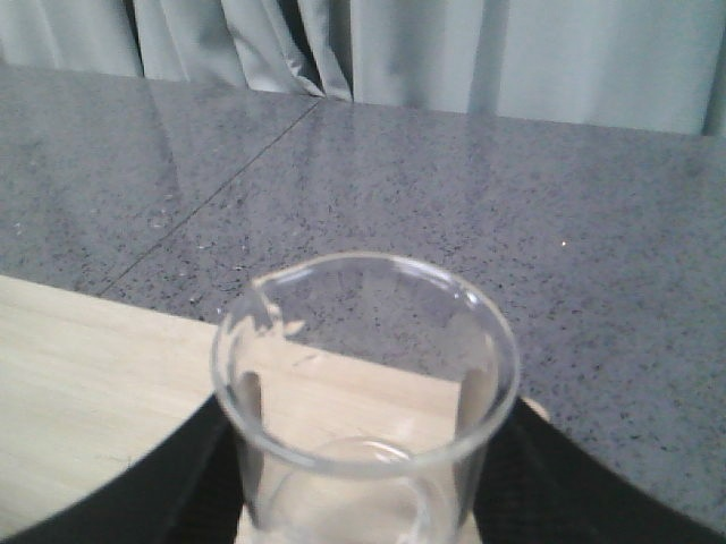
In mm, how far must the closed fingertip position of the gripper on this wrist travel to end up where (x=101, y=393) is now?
133

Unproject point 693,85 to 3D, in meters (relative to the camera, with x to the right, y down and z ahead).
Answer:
(0.246, -0.132, 0.423)

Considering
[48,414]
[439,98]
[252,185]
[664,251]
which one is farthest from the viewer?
[439,98]

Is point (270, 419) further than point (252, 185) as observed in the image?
No

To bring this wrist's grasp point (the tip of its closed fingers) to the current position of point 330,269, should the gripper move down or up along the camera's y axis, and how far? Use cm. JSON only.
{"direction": "up", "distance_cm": 3.0}

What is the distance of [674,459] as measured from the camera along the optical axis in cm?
20.2

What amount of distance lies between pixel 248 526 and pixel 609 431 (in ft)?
0.47

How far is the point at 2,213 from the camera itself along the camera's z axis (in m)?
0.34

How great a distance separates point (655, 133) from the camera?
444 mm

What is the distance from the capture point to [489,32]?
1.538ft

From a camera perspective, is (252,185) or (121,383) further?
(252,185)

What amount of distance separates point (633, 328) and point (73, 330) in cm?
24.7

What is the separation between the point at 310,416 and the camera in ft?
0.42

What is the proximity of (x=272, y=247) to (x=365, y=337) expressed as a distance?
0.21 m

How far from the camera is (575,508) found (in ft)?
0.23

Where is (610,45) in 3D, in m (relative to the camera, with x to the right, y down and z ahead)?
(0.184, -0.163, 0.425)

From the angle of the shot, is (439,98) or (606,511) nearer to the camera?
(606,511)

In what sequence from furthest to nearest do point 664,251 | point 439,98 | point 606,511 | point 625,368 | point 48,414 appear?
1. point 439,98
2. point 664,251
3. point 625,368
4. point 48,414
5. point 606,511

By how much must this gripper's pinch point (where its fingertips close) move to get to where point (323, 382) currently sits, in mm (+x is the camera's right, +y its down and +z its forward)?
(-10, -5, 4)

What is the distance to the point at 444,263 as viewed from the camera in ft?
0.99

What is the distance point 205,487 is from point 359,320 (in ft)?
0.14

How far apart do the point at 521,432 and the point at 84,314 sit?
0.21 meters

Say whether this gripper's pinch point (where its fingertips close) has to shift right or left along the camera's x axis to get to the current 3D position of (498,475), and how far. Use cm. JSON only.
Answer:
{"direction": "right", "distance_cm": 2.1}

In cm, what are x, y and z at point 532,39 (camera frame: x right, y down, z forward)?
(13.6, -18.2, 46.0)

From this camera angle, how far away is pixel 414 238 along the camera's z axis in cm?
32.1

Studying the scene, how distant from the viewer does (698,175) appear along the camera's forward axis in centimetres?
38.6

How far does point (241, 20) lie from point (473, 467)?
1.620 ft
